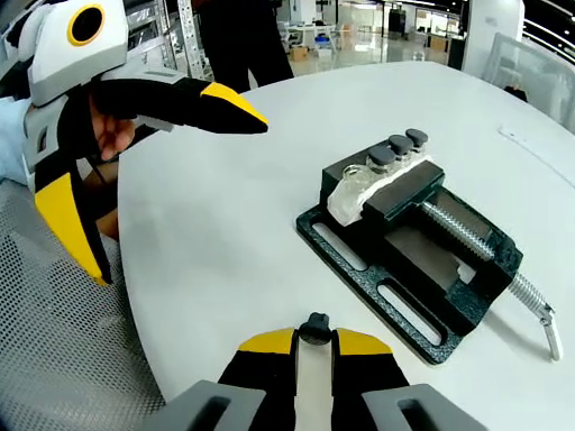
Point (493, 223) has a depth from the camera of 15.3cm.
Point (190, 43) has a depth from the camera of 64.3cm.
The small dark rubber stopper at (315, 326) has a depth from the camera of 11.6cm.
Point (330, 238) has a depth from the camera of 17.8cm.
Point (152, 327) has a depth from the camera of 14.3cm.
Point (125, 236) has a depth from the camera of 21.1cm.
